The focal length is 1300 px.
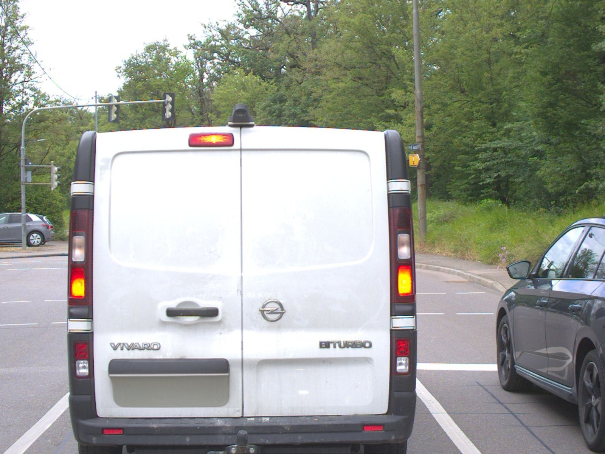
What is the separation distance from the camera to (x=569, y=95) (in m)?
34.5

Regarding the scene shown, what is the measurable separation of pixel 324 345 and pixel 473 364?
6393 mm

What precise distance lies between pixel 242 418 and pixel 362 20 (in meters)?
62.9

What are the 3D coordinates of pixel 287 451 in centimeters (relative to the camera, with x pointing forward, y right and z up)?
(647, -8, -111)

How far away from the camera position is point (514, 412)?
9747mm

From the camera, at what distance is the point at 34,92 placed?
6943 cm

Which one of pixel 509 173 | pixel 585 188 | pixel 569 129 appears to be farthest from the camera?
pixel 509 173

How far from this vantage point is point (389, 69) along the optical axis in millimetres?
74415

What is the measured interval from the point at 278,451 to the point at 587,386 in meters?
2.65

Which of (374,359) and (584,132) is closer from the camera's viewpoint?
(374,359)

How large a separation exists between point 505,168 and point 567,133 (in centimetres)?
759

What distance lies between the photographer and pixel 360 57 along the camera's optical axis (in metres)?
73.0

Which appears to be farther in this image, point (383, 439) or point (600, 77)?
point (600, 77)

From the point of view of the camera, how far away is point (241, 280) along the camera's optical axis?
21.5ft

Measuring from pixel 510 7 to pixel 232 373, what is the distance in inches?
1537

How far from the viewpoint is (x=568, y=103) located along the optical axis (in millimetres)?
34599

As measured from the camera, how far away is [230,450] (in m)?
6.45

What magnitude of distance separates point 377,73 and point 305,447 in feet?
209

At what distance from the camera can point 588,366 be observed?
8.33 meters

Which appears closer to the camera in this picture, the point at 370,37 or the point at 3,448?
the point at 3,448

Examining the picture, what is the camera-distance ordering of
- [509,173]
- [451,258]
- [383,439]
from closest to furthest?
[383,439], [451,258], [509,173]

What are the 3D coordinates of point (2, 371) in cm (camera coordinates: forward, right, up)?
(1230, -286, -136)

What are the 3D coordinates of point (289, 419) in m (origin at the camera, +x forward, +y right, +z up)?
(6.55, -0.07, -0.96)
